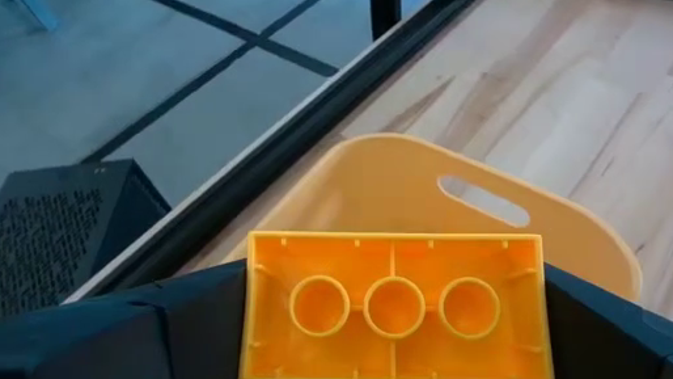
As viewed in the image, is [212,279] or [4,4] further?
[4,4]

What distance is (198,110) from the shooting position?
1721 mm

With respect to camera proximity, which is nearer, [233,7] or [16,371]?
[16,371]

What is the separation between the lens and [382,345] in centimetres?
8.8

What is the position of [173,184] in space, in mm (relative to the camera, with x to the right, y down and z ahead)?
(-568, -17, 1488)

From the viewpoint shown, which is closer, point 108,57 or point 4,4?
point 108,57

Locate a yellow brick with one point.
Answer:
[396, 310]

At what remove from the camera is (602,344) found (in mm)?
70

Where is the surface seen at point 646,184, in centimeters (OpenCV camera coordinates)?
(19.7, -0.3, 26.3)

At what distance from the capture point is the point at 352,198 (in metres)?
0.228

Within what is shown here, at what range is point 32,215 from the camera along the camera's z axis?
2.042 feet

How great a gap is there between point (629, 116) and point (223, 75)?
68.79 inches

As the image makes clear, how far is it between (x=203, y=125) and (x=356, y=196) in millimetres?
1542

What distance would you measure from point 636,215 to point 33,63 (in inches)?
103.49

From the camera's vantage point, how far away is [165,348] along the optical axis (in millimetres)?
63

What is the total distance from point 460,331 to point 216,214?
225mm

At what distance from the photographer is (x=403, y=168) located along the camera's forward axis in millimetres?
217

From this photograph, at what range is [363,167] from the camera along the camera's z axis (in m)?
0.220
